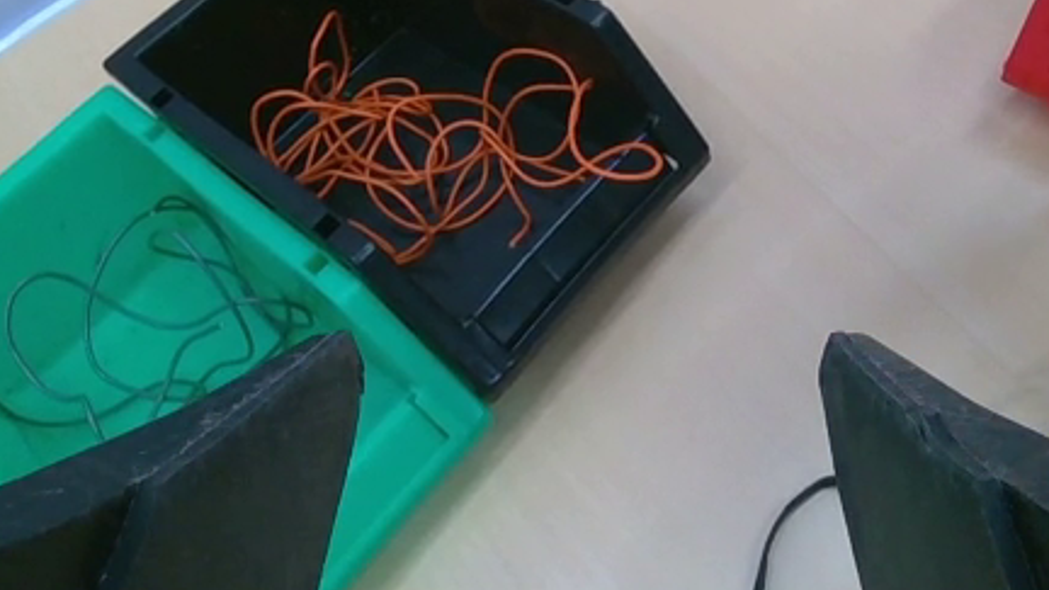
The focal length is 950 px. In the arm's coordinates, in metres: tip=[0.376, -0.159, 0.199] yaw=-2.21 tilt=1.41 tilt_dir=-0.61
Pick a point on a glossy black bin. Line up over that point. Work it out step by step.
Glossy black bin: at (433, 3)
Going straight down, the gripper lands at: (712, 576)
Offset right in the picture ≈ -0.097 m
Offset up in the picture ≈ 0.218 m
Picture right, in the arm's axes = (cos(yaw), sin(yaw)) = (cos(-2.21), sin(-2.21)) = (-0.597, -0.803)
Picture up, in the arm's axes = (-sin(yaw), cos(yaw)) = (0.803, -0.597)
Move = offset right × picture right + offset up × picture up = -0.097 × (-0.597, -0.803) + 0.218 × (0.803, -0.597) = (0.233, -0.052) m
Target = tip + move = (0.376, -0.159) + (0.233, -0.052) = (0.609, -0.211) m
Distance to move = √(0.233² + (-0.052)²) = 0.239 m
Lined up before moving (within 0.02 m)? 0.239 ≥ 0.02, so no
